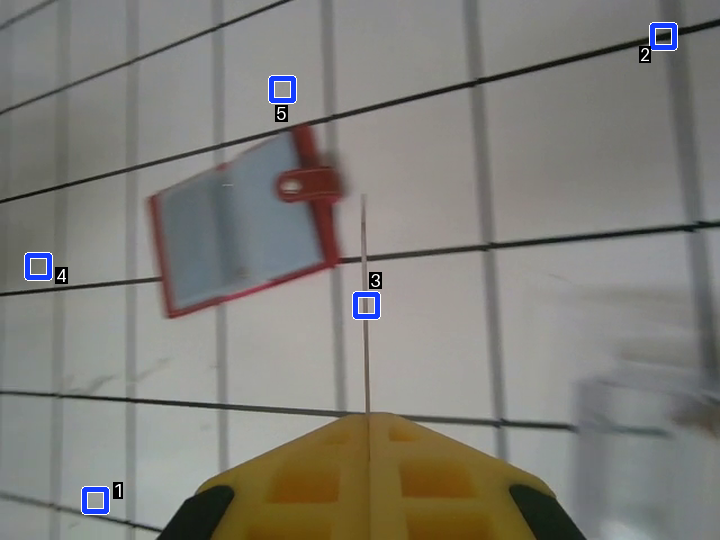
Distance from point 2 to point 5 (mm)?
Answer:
235
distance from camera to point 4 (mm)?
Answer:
436
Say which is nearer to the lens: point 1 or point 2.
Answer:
point 2
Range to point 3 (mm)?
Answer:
287
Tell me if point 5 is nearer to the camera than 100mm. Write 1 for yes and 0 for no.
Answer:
0
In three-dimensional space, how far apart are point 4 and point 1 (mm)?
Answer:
229
